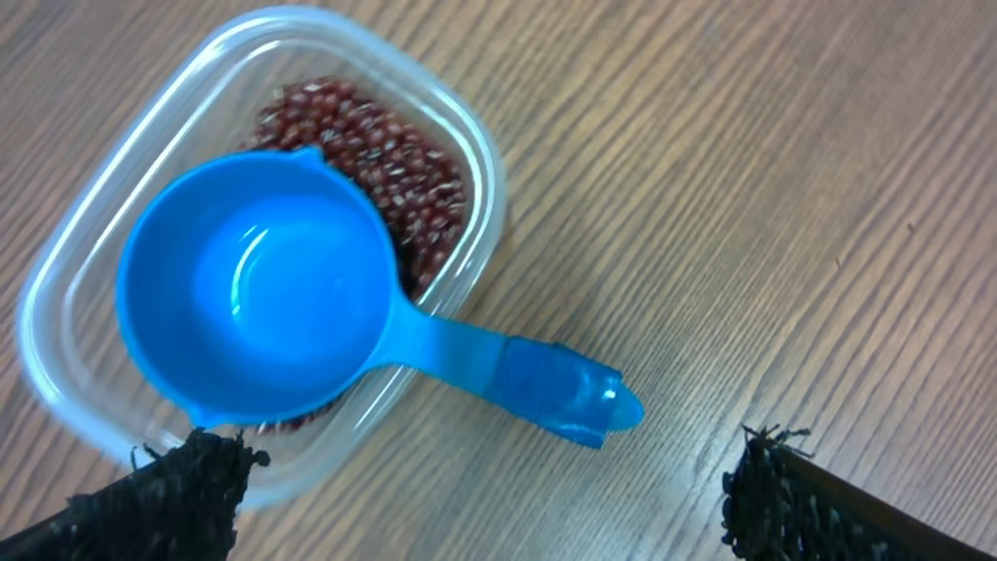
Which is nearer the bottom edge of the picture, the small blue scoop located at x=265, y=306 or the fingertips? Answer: The fingertips
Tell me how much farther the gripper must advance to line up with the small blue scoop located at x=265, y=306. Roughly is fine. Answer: About 0.11 m
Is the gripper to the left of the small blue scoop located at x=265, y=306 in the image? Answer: Nope
